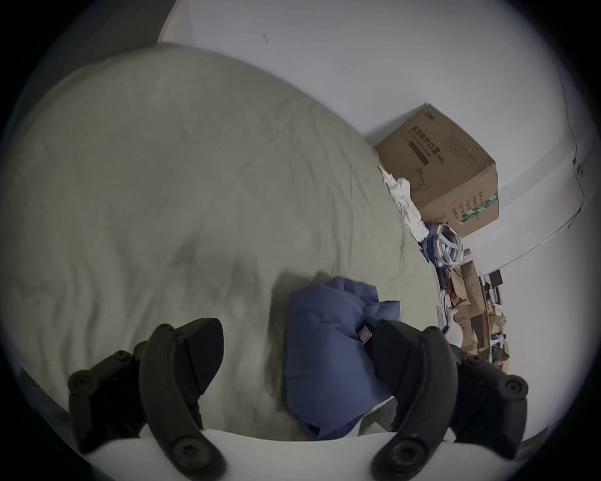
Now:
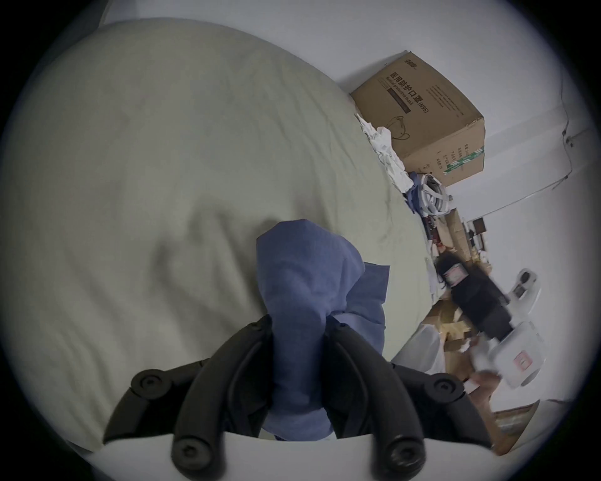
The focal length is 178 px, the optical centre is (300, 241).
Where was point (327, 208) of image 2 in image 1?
[343, 241]
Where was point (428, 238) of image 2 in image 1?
[441, 287]
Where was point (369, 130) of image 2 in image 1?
[389, 180]
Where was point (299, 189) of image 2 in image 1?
[320, 221]
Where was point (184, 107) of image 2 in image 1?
[234, 137]
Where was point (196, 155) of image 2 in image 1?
[241, 176]
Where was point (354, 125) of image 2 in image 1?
[376, 175]
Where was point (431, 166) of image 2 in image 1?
[447, 216]
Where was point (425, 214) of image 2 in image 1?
[440, 264]
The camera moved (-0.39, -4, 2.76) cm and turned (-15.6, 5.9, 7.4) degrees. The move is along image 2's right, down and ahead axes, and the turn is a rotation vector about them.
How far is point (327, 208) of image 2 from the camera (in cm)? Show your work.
Same point in image 1: (343, 241)
Lens distortion: small
Corrected for the turn = (343, 241) rotated by (15.6, -5.9, -7.4) degrees = (322, 187)
Shift in y = 187 - 208 = -21 px
Pixels from centre = 187 - 241 = -54 px
Depth = (focal length * move down - pixels from centre * move ahead) / shift = (178 * (-4) - (-54) * 2.76) / (-21) = (-712 - (-149.04)) / (-21) = -562.96 / (-21) = 26.8 cm
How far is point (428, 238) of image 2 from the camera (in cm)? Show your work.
Same point in image 1: (441, 287)
Lens distortion: too large to triangulate
Depth by eye: about 73.2 cm
